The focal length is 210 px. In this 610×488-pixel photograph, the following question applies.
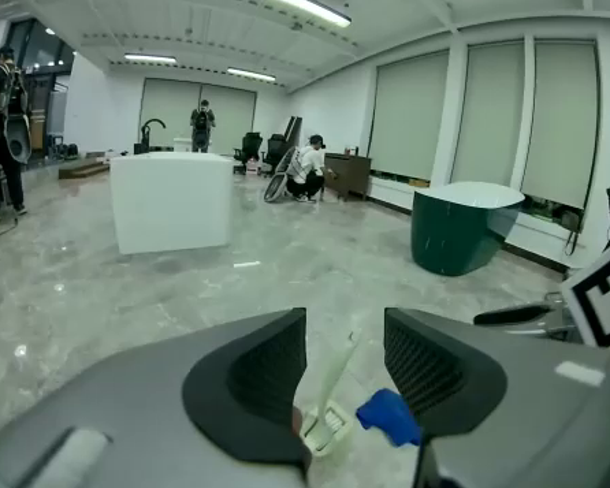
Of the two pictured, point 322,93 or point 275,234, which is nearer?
point 275,234

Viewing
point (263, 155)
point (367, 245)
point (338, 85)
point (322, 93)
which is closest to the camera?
point (367, 245)

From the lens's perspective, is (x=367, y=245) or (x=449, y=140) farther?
(x=449, y=140)

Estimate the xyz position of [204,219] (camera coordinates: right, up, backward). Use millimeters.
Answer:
(-641, 142, -1283)

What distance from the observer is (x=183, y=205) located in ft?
3.896

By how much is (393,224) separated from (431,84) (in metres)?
2.209

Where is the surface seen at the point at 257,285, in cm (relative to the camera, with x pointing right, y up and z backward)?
(-23.8, -20.7, -105.5)

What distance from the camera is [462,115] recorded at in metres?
1.783

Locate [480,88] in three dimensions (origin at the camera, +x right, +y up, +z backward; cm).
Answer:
(206.8, 186.3, -146.8)

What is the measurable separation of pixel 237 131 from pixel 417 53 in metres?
5.067

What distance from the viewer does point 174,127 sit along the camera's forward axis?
4.913 metres

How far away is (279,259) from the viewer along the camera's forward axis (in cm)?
131.7

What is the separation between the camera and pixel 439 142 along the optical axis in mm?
2074

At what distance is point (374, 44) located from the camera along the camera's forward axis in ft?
7.709

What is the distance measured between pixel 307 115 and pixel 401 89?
117.12 inches

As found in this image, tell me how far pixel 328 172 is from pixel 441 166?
1.835 metres

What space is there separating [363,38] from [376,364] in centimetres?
424.8

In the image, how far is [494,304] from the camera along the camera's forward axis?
87.5 cm

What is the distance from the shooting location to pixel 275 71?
13.316 ft

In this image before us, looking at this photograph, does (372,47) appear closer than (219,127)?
Yes

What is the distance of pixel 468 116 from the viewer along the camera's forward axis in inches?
68.06

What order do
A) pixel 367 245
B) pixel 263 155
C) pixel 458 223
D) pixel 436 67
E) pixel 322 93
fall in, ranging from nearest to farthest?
pixel 458 223, pixel 367 245, pixel 436 67, pixel 322 93, pixel 263 155

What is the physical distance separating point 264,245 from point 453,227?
1.235 meters
